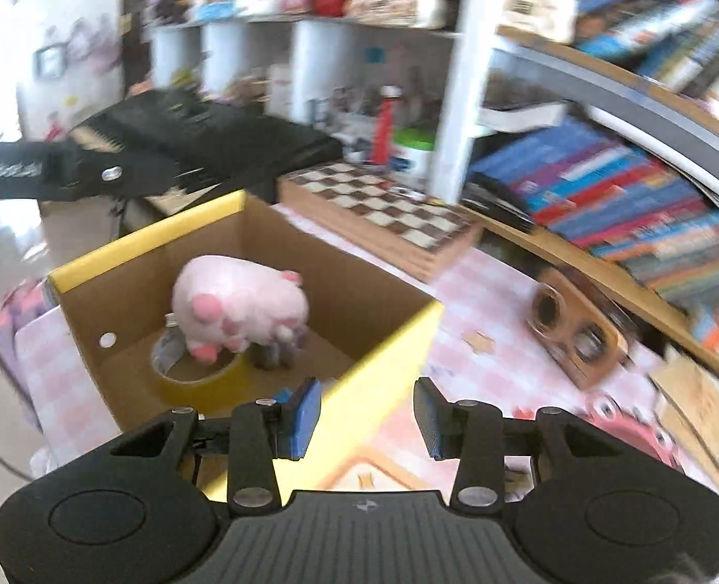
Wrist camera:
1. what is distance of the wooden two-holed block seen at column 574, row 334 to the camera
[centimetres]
about 35.8 cm
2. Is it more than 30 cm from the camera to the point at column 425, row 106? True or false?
true
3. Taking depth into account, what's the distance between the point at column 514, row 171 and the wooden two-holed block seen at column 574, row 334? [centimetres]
about 30.8 cm
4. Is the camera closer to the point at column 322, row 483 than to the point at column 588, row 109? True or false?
true
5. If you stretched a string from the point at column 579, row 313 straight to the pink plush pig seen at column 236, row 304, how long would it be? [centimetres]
about 32.9 cm
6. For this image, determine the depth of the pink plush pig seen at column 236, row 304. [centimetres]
about 26.2 cm
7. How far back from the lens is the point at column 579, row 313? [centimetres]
about 35.1 cm
